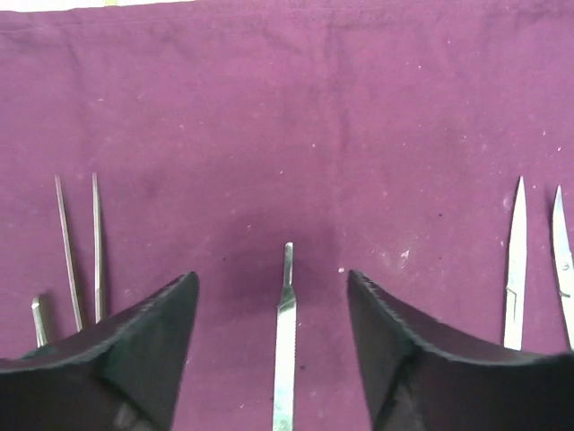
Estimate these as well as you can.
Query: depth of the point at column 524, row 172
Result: about 19.6 centimeters
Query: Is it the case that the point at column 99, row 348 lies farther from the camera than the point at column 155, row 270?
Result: no
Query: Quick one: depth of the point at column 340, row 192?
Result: about 18.5 centimeters
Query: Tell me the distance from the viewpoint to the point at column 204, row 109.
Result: about 17.6 centimeters
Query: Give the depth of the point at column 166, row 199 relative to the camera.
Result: about 17.6 centimeters
